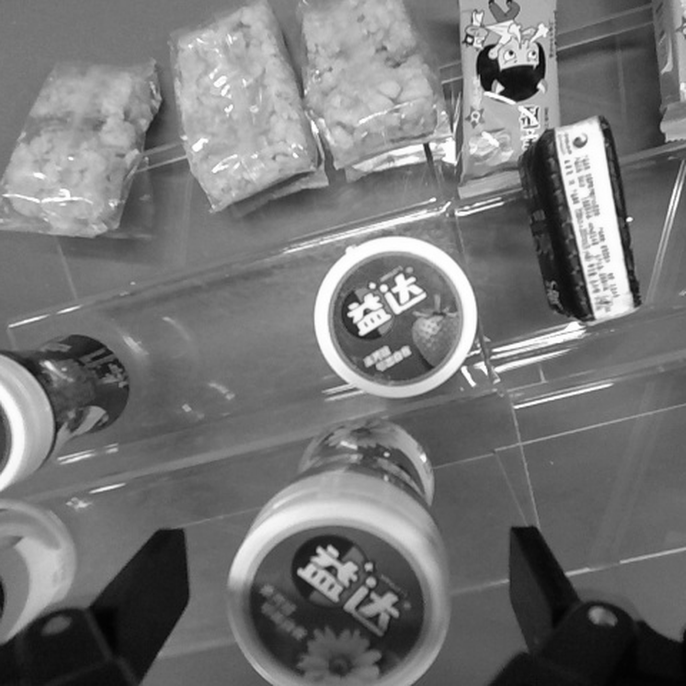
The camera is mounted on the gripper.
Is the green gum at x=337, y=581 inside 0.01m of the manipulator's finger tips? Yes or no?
no
